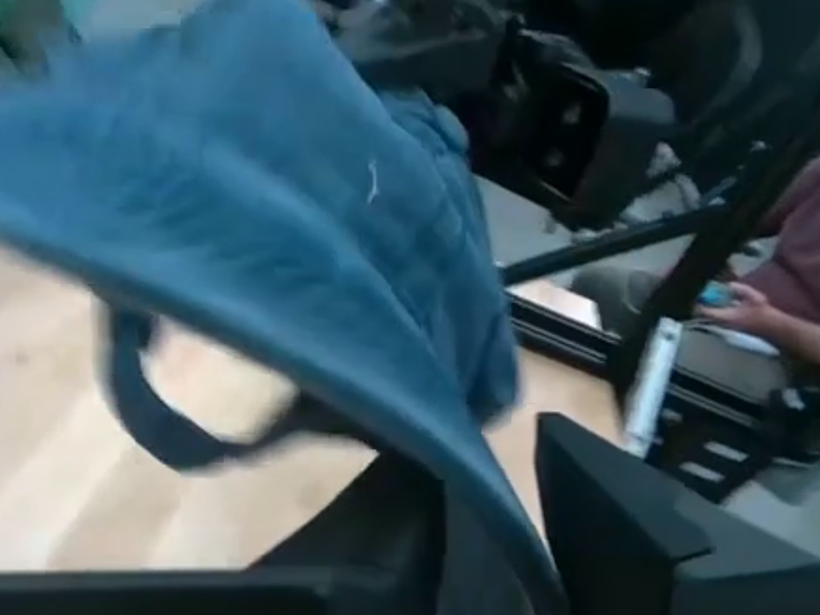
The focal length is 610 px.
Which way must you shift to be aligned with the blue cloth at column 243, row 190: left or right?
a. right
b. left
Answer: b. left
